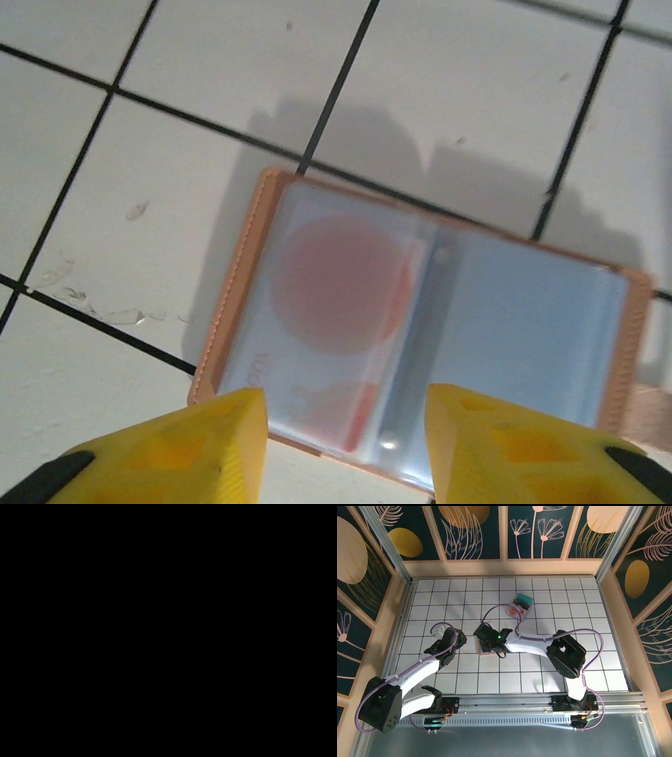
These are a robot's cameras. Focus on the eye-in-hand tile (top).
Query: Compute the depth of the surface at (x=475, y=243) in camera coordinates. Measure in inches. Tell me briefly.
Result: Around 6.4 in.
Query: For the surface at (x=88, y=450) and the card holder at (x=233, y=295), whose distance to the camera is larger? Tell me briefly.
Result: That would be the card holder at (x=233, y=295).
Query: Need depth of the credit card at (x=336, y=285) from the camera. Measure in inches. Tell me briefly.
Result: Estimated at 6.4 in.
Query: Now find how far the card holder at (x=233, y=295) is from the surface at (x=119, y=287). Measure in inches. Tell me briefly.
Result: The distance is about 2.1 in.
